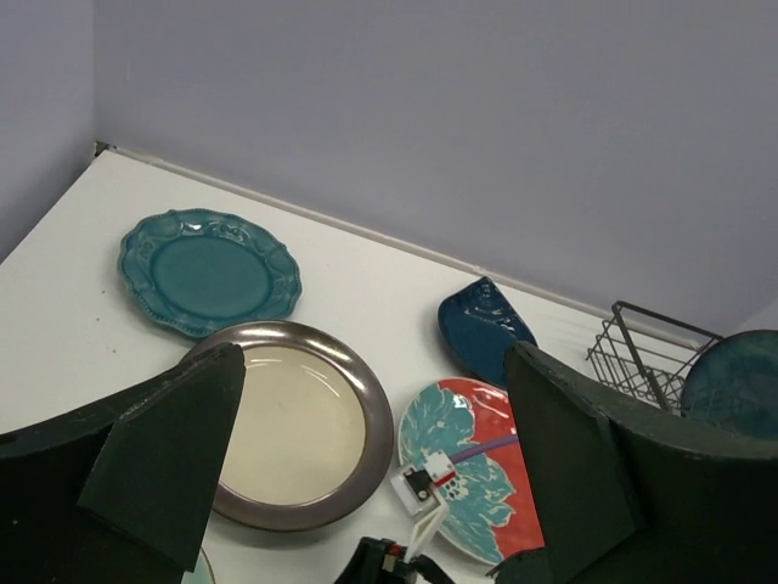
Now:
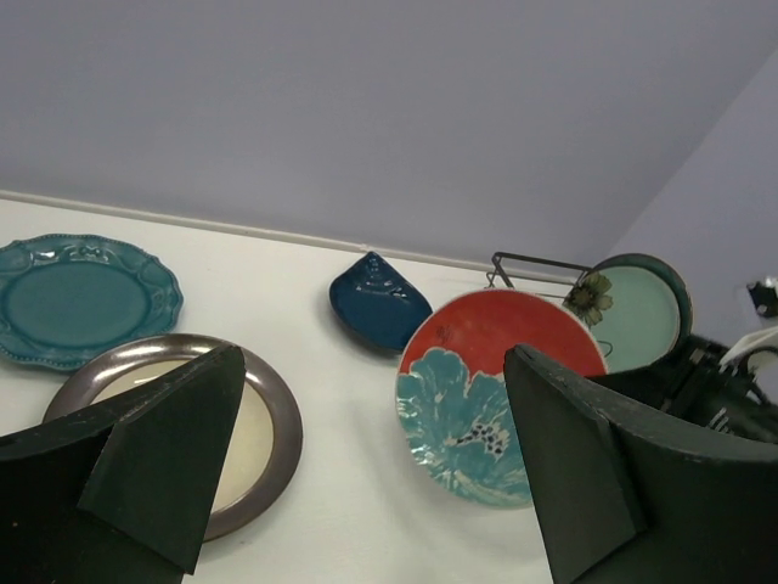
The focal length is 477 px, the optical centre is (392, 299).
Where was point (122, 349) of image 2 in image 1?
[243, 327]
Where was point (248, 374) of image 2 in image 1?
[352, 376]
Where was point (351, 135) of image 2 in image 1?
[491, 157]
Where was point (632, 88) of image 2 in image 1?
out of view
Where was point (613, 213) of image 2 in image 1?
[761, 281]
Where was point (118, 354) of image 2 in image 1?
[240, 331]
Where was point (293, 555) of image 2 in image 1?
hidden
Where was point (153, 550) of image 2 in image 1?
on the gripper
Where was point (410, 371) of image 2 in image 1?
hidden
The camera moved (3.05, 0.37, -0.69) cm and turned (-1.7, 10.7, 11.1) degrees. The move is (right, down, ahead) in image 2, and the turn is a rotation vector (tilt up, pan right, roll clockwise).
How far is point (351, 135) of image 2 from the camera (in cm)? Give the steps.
Match in image 1: (491, 157)
Lens distortion: small
Without the rotation = (491, 157) rotated by (1.7, -10.7, -11.1) degrees = (371, 136)
Shift in x = 371 - 351 = 20 px
Pixels from centre = 371 - 392 = -21 px
Depth = (focal length × move right - pixels from centre × move ahead) / shift = (477 × 3.05 - (-21) × (-0.69)) / 20 = (1454.85 - 14.49) / 20 = 1440.36 / 20 = 72.0 cm
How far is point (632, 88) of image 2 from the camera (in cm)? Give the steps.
Match in image 1: out of view, so can't triangulate
Depth by eye ≈ 78.2 cm
